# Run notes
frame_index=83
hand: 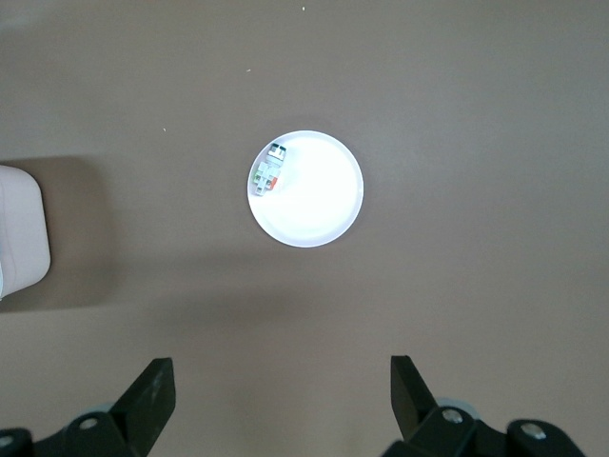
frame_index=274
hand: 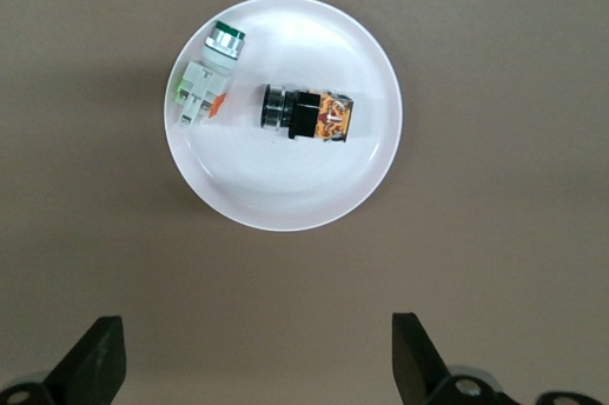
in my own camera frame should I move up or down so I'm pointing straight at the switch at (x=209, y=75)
up
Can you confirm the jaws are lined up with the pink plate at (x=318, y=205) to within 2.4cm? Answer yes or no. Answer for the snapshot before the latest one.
No
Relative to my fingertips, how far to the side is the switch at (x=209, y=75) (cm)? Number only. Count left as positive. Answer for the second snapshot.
+4.4
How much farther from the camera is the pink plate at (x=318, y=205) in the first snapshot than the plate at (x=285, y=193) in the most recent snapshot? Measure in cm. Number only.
21.7
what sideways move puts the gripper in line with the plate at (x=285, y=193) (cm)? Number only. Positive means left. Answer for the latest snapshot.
-1.1
